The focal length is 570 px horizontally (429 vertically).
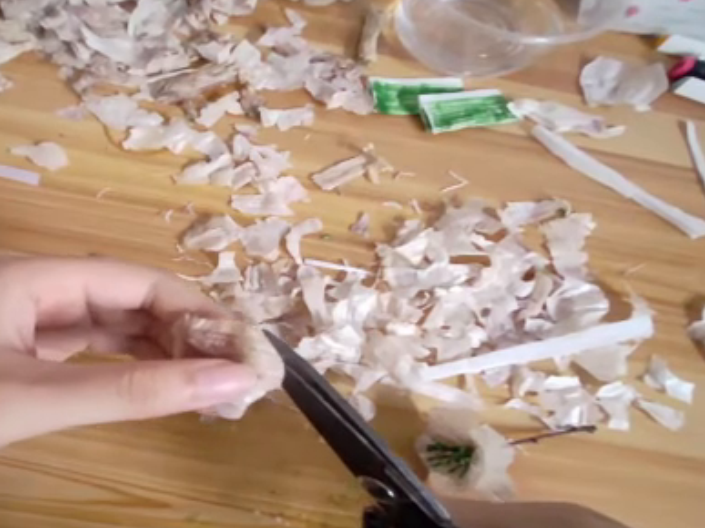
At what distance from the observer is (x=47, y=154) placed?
25.8 centimetres

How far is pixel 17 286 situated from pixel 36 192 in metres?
0.15

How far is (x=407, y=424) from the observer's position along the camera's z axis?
0.887 feet

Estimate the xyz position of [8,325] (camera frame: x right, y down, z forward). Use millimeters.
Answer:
(-83, 20, 123)

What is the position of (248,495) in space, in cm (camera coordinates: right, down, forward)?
(-4.4, 13.0, 23.3)

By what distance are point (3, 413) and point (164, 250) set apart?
0.16 meters

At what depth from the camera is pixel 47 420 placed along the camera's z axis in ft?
0.36

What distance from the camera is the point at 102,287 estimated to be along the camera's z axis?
5.57 inches

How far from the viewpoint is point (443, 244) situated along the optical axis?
0.30 m

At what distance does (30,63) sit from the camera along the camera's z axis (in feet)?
0.90

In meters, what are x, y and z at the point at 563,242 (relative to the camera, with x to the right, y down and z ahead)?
(0.103, -0.014, 0.339)

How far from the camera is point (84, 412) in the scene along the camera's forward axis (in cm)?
11.2

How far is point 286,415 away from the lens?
25.3 centimetres

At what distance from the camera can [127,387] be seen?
4.57 inches

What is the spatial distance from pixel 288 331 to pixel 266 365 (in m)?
0.12
